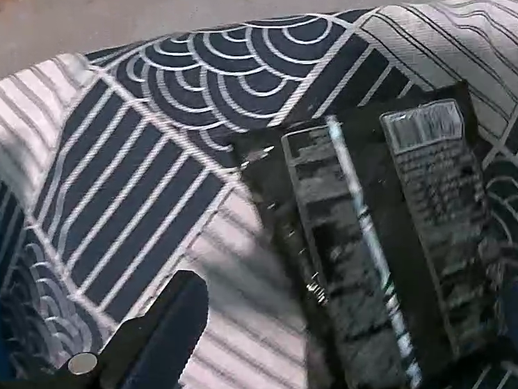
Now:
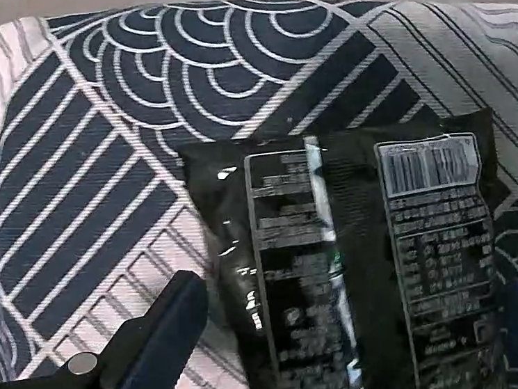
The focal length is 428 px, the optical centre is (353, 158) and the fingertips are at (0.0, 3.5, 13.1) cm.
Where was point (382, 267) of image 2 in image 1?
[399, 207]
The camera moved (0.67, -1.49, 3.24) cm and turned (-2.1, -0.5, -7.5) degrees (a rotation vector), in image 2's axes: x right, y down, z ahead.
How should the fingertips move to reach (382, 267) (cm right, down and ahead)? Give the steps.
Same point in image 1: (399, 207)
Lens distortion: small
Corrected for the turn = (399, 207) rotated by (2.1, 0.5, 7.5) degrees = (397, 197)
Disparity in y = 197 − 267 = -70 px
Pixels from centre = 197 − 158 = 39 px
Depth = (focal length × move down − pixels from centre × move ahead) ÷ disparity = (428 × (-1.49) − 39 × 3.24) ÷ (-70) = (-637.72 − 126.36) ÷ (-70) = -764.08 ÷ (-70) = 10.9 cm
Right of the camera = (x − centre x) × depth ÷ focal length = (382 − 353) × 10.9 ÷ 428 = 0.7 cm
Down from the camera = (y − centre y) × depth ÷ focal length = (267 − 158) × 10.9 ÷ 428 = 2.8 cm
From the fingertips = (right, down, depth) − fingertips = (0.7, 2.8, 10.9) − (0.0, 3.5, 13.1) = (0.7, -0.7, -2.2) cm
Is that point where the fingertips would close? maybe
